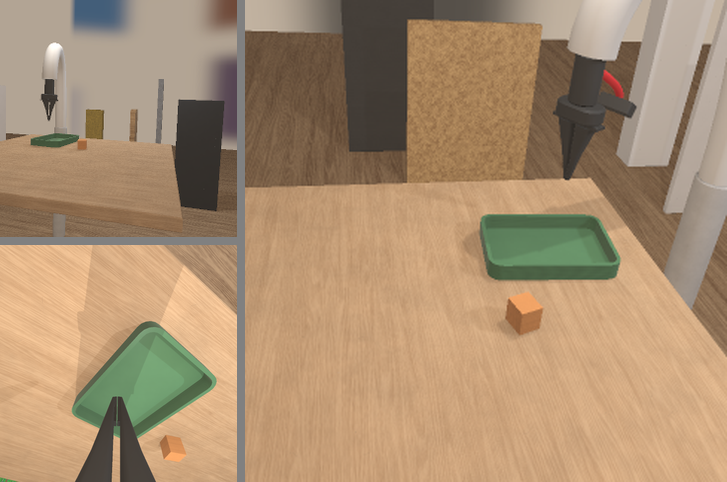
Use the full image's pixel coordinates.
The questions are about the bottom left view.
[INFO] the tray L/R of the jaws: right
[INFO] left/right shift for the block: right: 0.123 meters
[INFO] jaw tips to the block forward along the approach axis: 0.075 meters
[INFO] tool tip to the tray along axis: 0.100 meters
